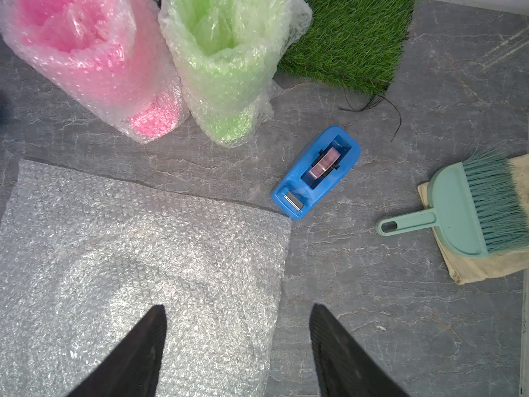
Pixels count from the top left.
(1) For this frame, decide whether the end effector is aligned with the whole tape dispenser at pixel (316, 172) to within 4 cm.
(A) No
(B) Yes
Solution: (A) No
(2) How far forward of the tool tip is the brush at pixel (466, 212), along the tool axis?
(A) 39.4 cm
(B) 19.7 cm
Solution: (B) 19.7 cm
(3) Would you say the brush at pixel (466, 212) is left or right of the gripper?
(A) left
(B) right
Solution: (B) right
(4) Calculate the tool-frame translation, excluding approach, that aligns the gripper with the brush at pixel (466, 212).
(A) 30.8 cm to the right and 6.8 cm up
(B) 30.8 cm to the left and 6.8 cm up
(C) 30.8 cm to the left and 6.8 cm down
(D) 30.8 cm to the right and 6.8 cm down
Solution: (D) 30.8 cm to the right and 6.8 cm down
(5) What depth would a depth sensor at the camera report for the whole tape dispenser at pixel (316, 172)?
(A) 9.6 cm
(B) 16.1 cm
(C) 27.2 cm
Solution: (C) 27.2 cm
